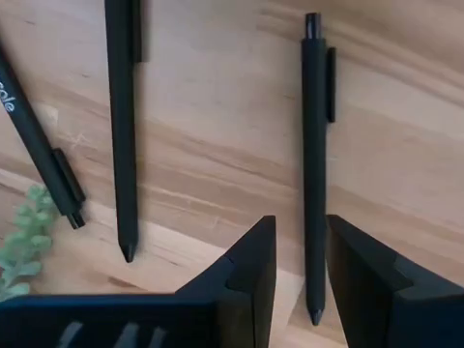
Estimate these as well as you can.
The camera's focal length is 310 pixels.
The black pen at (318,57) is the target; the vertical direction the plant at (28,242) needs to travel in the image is up.
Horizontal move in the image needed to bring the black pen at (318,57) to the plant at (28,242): left.
